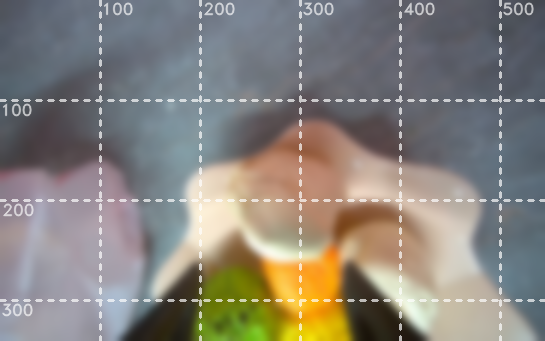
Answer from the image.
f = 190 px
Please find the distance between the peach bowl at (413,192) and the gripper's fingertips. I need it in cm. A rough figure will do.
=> That's about 11 cm.
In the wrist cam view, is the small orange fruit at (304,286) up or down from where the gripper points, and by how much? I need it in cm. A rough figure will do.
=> Moving 5 cm down aligns it.
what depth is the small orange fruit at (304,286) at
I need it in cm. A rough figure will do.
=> It's 14 cm away.
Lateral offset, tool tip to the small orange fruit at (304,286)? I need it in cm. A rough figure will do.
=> I'd say 3 cm right.
